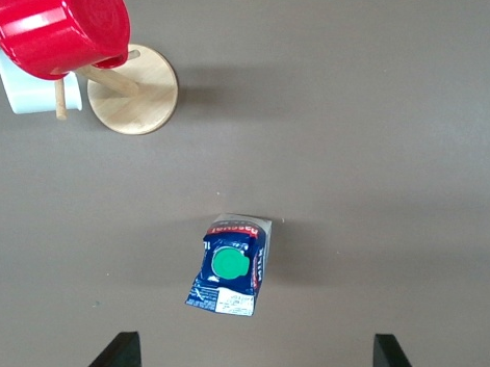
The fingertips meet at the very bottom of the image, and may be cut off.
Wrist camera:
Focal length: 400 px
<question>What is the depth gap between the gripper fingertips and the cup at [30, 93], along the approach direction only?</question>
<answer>25.6 centimetres in the pointing direction.</answer>
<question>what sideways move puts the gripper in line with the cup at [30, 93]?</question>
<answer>That's 24.6 centimetres to the left.</answer>
